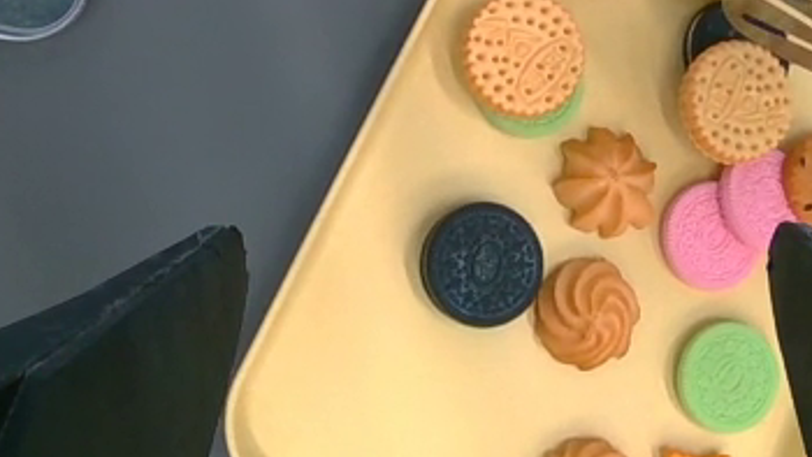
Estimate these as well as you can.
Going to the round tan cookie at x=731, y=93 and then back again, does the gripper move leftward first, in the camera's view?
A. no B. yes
A. no
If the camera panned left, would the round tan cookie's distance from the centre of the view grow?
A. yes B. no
A. yes
